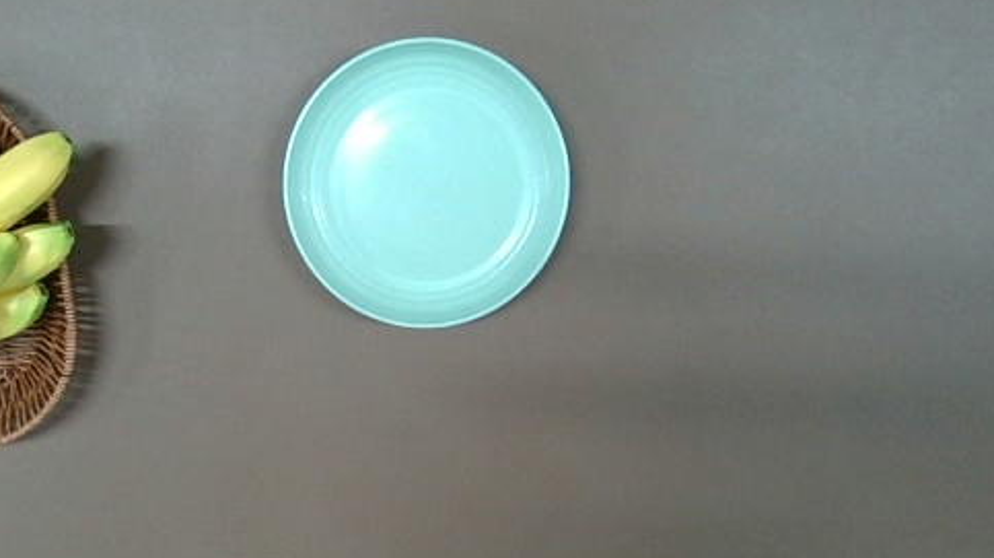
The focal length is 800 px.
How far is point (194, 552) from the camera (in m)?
0.656
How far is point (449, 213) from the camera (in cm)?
57.7
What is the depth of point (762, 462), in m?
0.616
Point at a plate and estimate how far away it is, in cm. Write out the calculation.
Position in the image: (427, 171)
Edges: (427, 38), (427, 326)
Apparent span = 326 - 38 = 288 px
Real span ≈ 19.8 cm
Distance = focal length × real span / apparent span = 800 × 19.8 / 288 = 55.0 cm
